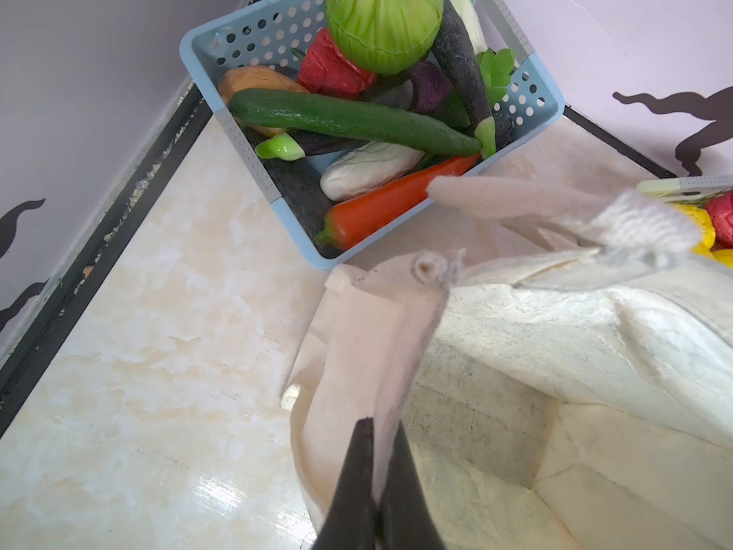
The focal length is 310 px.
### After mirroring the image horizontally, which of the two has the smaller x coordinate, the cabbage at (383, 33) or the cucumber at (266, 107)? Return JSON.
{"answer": "the cabbage"}

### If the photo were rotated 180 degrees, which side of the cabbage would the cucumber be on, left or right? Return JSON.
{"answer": "right"}

